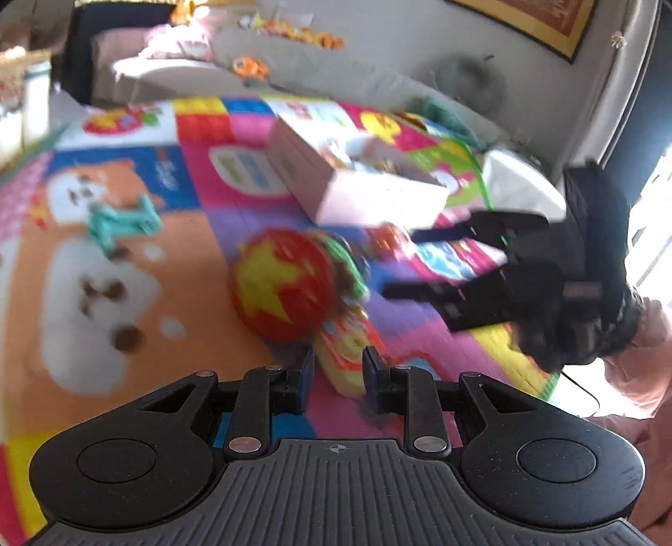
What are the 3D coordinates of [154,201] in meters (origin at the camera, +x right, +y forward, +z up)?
(-0.186, 0.273, 0.077)

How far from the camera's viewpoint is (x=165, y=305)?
19.4 cm

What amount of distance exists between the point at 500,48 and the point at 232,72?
1330 millimetres

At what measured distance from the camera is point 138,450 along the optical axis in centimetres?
5.0

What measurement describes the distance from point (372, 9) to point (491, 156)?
50.57 inches

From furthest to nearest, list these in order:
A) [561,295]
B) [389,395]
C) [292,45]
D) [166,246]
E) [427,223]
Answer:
1. [292,45]
2. [427,223]
3. [166,246]
4. [561,295]
5. [389,395]

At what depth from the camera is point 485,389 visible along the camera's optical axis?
8.4 cm

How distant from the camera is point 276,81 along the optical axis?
1.374m

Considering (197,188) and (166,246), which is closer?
(166,246)

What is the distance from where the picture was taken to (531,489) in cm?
4.1

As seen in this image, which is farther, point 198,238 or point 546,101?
point 546,101

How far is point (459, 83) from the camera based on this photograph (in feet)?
3.650

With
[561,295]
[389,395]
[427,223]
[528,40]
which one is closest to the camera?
[389,395]

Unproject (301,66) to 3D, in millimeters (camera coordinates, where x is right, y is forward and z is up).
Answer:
(-179, 1297, 1040)

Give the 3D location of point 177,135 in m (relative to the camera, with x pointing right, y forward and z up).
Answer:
(-0.240, 0.392, 0.212)

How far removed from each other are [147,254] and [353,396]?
190 millimetres

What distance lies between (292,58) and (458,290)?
1.599 meters

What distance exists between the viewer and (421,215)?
41.3cm

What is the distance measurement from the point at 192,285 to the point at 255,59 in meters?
1.690

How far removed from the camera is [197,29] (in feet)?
4.630

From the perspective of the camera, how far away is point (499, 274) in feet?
0.629

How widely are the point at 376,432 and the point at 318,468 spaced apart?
0.146 m
